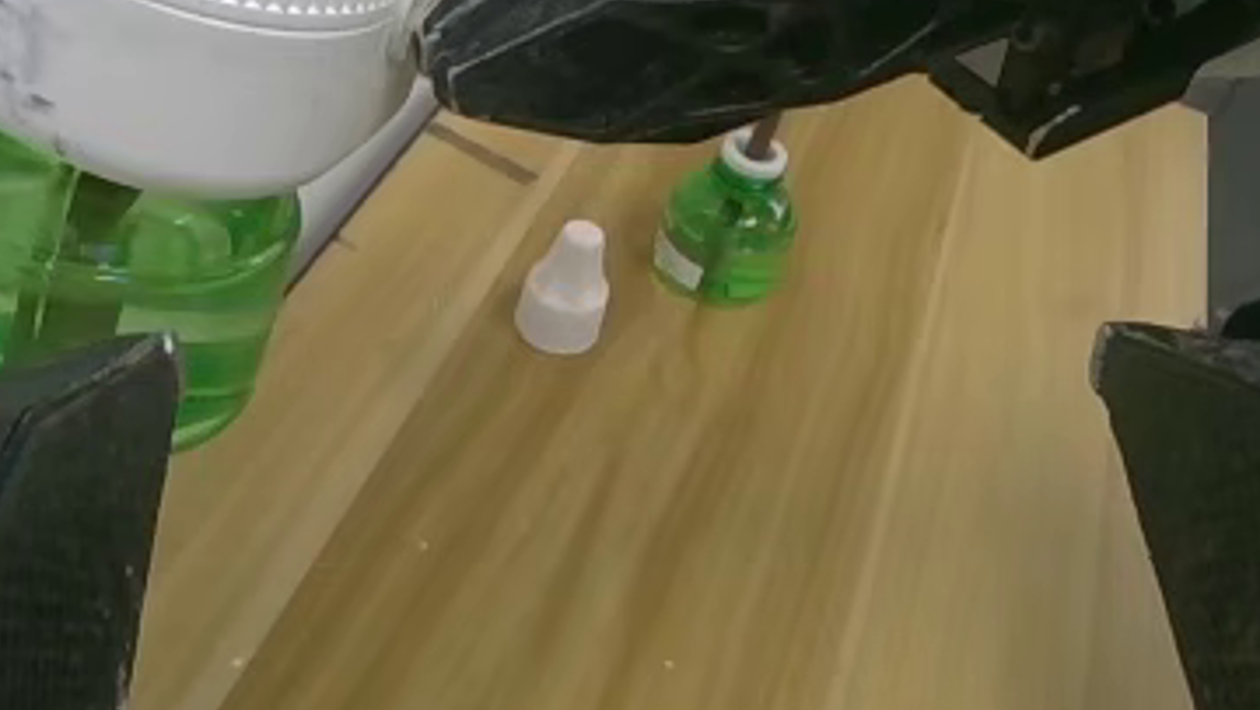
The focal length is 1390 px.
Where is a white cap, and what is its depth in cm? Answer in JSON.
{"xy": [565, 288], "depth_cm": 41.4}
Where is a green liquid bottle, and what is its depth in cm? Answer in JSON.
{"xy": [82, 257], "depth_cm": 12.0}
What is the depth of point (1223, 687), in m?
0.086
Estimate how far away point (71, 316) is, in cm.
12.2
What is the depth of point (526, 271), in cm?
45.6
